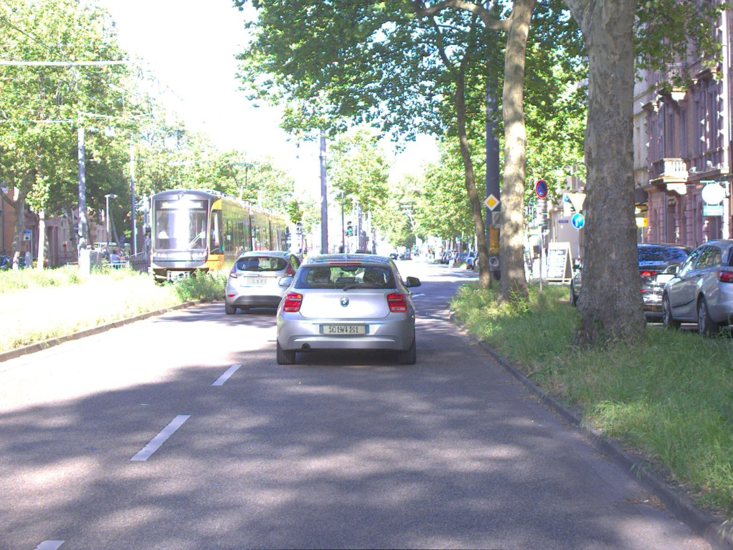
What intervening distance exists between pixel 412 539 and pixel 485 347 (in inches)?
611

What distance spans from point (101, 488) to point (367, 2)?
27.8m

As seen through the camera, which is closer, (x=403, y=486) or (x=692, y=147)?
(x=403, y=486)

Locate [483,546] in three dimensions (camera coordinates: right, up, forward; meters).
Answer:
(0.61, -1.41, 8.24)

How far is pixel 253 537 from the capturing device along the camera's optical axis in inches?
334

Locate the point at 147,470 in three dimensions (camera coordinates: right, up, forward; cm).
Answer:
(-151, -134, 1084)

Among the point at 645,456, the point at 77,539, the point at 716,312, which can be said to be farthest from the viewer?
the point at 716,312

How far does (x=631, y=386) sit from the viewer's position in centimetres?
1370

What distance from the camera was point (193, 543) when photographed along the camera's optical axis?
8244mm

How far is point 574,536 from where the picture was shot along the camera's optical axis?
8.50 meters

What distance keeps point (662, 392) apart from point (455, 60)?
3142cm

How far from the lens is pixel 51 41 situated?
6164 centimetres

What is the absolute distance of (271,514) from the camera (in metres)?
9.09

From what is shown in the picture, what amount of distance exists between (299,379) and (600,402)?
569 cm

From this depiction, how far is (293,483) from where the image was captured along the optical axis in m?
10.3

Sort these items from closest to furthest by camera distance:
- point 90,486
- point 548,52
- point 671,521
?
point 671,521, point 90,486, point 548,52

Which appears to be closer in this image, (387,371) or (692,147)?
(387,371)

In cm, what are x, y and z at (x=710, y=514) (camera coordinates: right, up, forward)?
(188, -130, 858)

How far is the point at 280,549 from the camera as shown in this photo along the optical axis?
8.01 meters

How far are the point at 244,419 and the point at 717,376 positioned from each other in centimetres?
418

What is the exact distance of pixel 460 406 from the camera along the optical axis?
15319 mm

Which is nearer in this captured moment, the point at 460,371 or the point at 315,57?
the point at 460,371

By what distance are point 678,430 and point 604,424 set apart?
2.02 meters
